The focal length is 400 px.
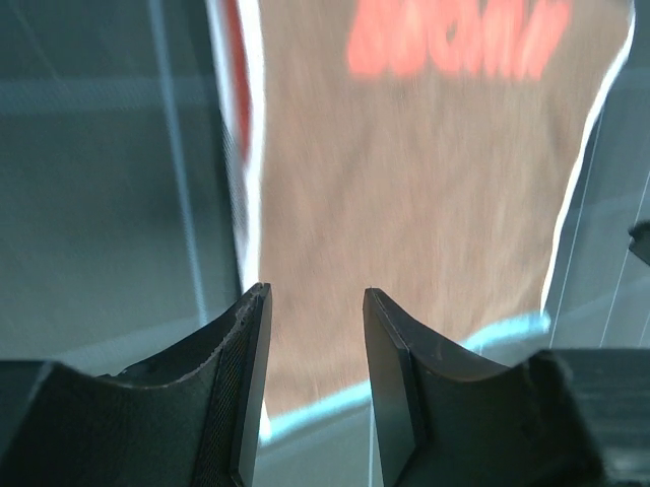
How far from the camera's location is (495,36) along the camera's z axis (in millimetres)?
215

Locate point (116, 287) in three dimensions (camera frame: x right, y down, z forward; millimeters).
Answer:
(-91, 18, 172)

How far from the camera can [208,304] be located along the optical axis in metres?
0.196

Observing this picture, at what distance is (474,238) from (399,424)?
211 mm

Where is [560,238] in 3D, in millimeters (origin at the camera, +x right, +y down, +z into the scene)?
(197, -6, 333)

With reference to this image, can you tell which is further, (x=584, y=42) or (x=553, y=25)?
(x=584, y=42)

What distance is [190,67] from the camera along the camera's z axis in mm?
159

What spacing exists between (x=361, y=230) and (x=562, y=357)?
0.623ft

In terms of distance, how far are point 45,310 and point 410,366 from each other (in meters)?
0.156

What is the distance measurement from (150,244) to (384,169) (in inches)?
4.87

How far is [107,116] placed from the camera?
0.151 meters

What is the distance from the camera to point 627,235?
392 millimetres

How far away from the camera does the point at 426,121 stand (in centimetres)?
21.7

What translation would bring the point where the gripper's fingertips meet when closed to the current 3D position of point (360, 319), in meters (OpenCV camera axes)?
(0.024, 0.027, 0.096)

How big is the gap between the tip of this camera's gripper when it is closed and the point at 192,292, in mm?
73

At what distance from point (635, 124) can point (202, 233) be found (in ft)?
1.199

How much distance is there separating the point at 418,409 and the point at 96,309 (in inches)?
6.08

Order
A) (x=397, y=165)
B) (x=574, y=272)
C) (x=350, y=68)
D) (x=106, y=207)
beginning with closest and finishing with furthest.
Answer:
(x=106, y=207) < (x=350, y=68) < (x=397, y=165) < (x=574, y=272)

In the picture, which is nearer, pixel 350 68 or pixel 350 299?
pixel 350 68

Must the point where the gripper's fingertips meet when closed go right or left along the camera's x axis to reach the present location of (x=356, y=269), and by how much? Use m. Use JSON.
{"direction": "right", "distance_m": 0.021}

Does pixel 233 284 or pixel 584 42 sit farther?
pixel 584 42

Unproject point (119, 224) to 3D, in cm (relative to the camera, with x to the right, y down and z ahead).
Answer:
(-8.6, -0.9, 16.5)

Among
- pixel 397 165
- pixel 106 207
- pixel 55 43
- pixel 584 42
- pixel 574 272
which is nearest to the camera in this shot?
pixel 55 43

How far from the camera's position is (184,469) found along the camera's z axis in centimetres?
6.3

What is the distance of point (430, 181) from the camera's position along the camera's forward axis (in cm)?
23.4

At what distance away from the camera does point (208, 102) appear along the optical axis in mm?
167

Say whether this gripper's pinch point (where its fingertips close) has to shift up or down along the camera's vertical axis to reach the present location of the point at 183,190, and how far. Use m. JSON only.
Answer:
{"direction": "up", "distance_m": 0.042}
